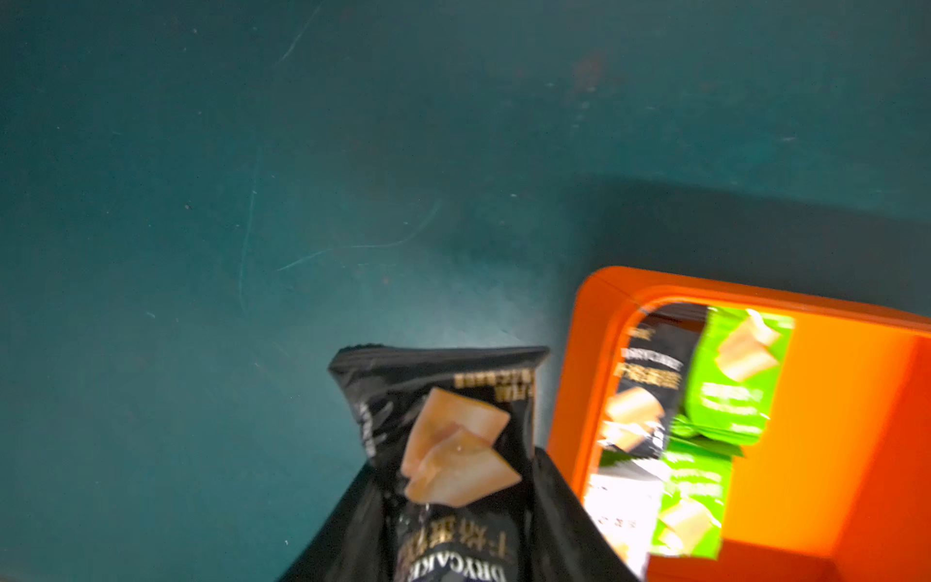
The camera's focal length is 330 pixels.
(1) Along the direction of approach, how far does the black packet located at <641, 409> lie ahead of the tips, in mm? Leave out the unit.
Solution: 54
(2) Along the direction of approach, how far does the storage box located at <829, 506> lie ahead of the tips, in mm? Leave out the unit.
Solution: 55
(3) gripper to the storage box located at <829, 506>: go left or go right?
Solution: right
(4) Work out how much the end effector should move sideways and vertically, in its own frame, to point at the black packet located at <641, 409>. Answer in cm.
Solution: 8.7 to the right, then 3.4 down
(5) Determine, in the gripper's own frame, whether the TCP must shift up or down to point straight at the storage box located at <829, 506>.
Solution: down
